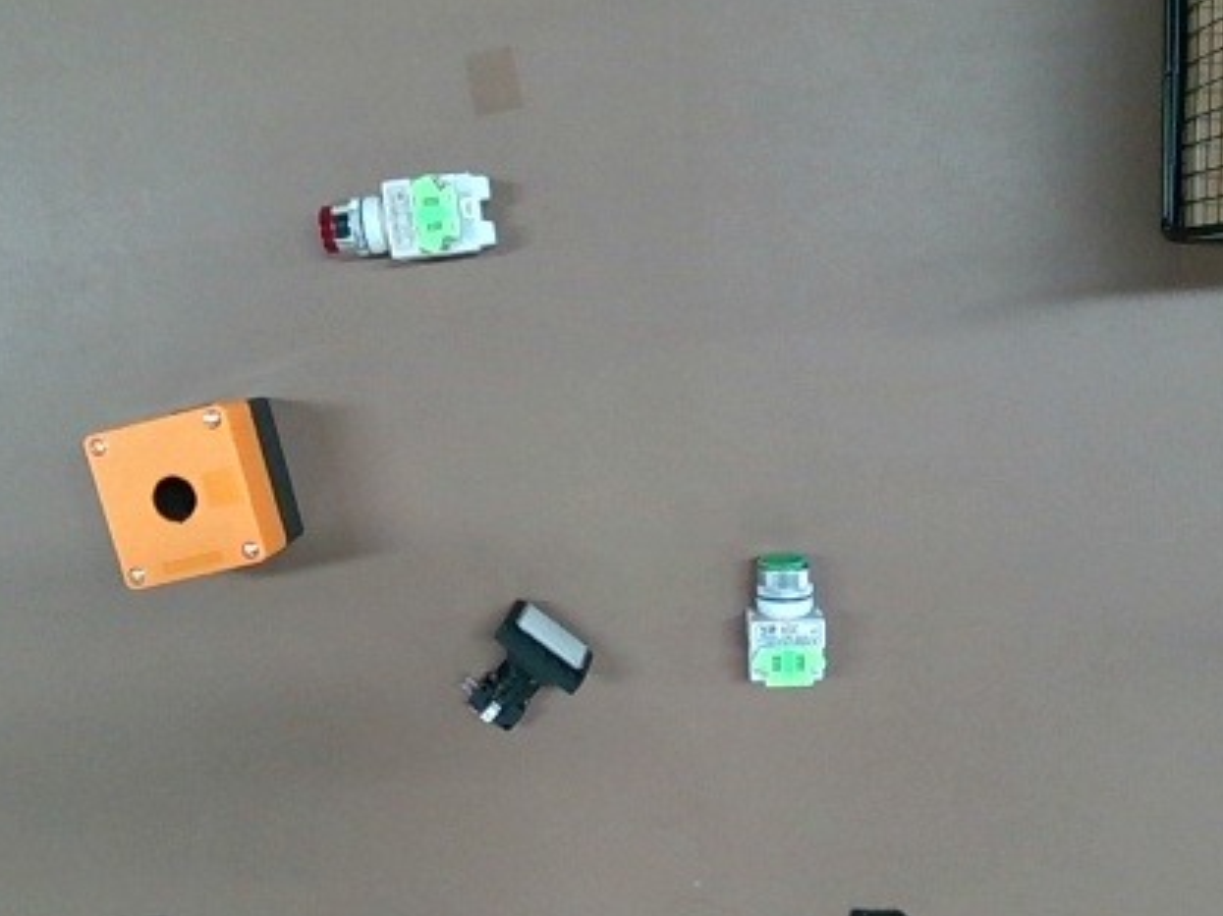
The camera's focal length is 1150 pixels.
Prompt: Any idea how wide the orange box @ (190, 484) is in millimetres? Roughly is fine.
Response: I'd say 87 millimetres.

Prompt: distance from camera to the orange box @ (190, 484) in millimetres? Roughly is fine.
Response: I'd estimate 538 millimetres.

